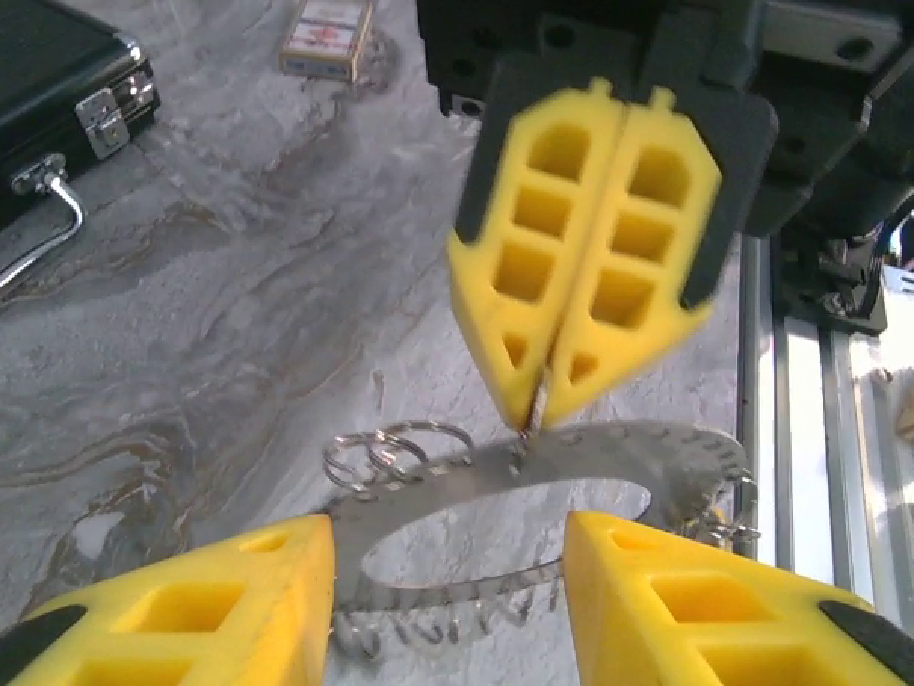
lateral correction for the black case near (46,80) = left
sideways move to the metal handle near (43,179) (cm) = 23.8 to the left
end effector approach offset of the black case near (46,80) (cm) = 29.6
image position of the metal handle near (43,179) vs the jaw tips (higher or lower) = higher
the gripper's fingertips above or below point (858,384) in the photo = below
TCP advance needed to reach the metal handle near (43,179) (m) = 0.278
